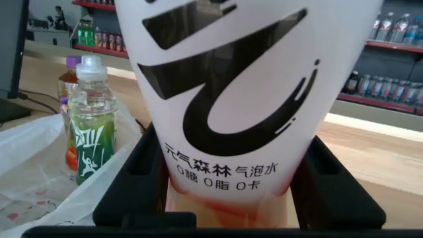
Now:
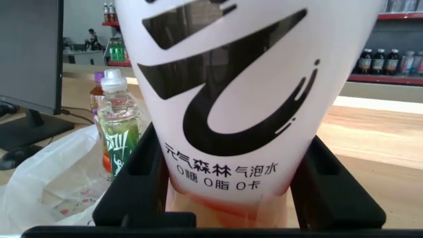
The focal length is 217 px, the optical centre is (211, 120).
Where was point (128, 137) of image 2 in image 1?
[102, 134]
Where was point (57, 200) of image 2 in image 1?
[3, 201]
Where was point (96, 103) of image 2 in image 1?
[66, 91]
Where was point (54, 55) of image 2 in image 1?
[15, 30]
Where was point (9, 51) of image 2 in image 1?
out of view
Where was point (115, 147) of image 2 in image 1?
[86, 144]
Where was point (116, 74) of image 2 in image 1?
[95, 62]
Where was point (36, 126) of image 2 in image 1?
out of view
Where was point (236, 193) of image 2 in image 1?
moved
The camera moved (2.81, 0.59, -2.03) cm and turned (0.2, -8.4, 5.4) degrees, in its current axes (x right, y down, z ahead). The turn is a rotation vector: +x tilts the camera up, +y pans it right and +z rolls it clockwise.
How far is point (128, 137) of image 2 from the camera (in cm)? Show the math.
Same point in image 1: (102, 134)
Lens distortion: small
Corrected for the turn = (102, 134) rotated by (-0.2, 8.4, -5.4) degrees = (141, 142)
Disparity in x = 141 - 128 = 13 px
Pixels from centre = 141 - 211 = -70 px
Depth = (focal length · move right - pixels from centre · move ahead) / disparity = (217 · 2.81 - (-70) · (-2.03)) / 13 = (609.77 - 142.1) / 13 = 467.67 / 13 = 36.0 cm
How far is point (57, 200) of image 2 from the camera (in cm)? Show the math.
Same point in image 1: (3, 201)
Lens distortion: small
Corrected for the turn = (3, 201) rotated by (-0.2, 8.4, -5.4) degrees = (64, 208)
Disparity in y = 208 - 200 = 8 px, too small to triangulate
Depth ≈ 39.2 cm
